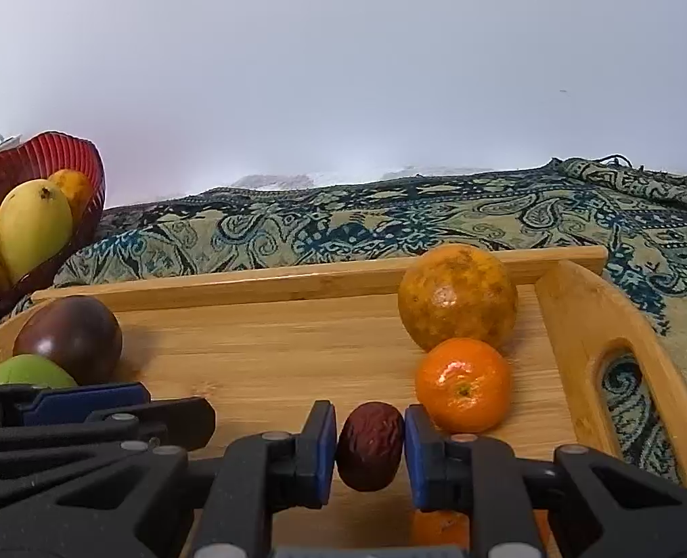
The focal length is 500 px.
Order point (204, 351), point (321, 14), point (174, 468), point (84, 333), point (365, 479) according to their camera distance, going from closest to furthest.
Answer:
point (174, 468) → point (365, 479) → point (84, 333) → point (204, 351) → point (321, 14)

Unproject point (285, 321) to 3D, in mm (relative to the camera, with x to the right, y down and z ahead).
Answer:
(-31, 23, 269)

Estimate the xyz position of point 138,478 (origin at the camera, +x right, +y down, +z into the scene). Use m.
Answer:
(-0.037, 0.035, 0.079)

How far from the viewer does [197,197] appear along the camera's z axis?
0.511 metres

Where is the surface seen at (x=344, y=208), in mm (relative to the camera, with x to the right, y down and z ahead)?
(0, -59, 426)

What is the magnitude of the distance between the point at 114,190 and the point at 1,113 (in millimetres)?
229

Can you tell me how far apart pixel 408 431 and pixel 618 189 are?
1.175 feet

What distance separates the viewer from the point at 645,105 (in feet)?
1.501

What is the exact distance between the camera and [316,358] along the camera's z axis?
9.43 inches

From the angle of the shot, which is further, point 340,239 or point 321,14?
point 321,14

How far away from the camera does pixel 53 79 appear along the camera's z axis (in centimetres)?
54.6

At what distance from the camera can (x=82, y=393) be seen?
161mm

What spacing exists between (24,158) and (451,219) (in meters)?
0.469

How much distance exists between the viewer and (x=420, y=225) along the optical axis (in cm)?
36.8

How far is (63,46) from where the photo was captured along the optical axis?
0.520 m

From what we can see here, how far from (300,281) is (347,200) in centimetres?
17.8

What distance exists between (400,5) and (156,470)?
49.4 centimetres

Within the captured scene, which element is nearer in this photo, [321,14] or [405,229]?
[405,229]

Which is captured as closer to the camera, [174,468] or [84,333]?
[174,468]

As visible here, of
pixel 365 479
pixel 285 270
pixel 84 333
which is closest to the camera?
pixel 365 479

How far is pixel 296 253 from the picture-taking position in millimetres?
353

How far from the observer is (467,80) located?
1.593 ft

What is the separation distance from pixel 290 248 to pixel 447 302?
17.9 centimetres
